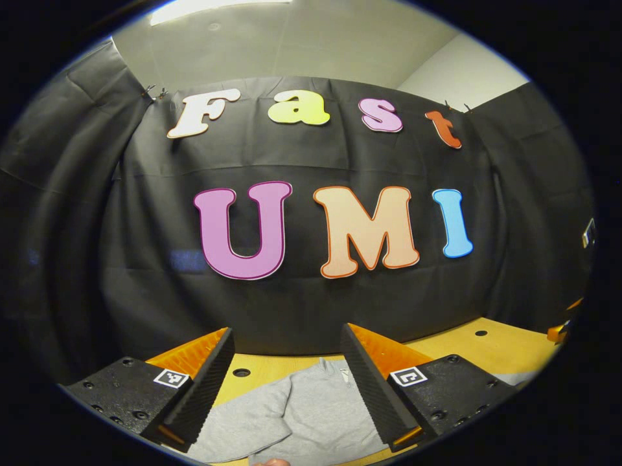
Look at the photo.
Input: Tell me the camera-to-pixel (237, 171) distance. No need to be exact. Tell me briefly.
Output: The camera sees pixel (237, 171) at a depth of 0.63 metres.
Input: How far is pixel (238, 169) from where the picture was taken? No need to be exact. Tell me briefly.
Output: The distance between the lens and pixel (238, 169) is 0.63 metres.
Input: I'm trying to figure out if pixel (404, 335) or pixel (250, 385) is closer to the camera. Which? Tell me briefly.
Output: Of pixel (404, 335) and pixel (250, 385), nearest the camera position is pixel (250, 385).
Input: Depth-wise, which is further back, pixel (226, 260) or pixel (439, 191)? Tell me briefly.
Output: Of the two, pixel (226, 260) and pixel (439, 191), the farther is pixel (439, 191).
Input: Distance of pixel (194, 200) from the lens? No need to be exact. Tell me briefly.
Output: The distance between the lens and pixel (194, 200) is 0.59 metres.
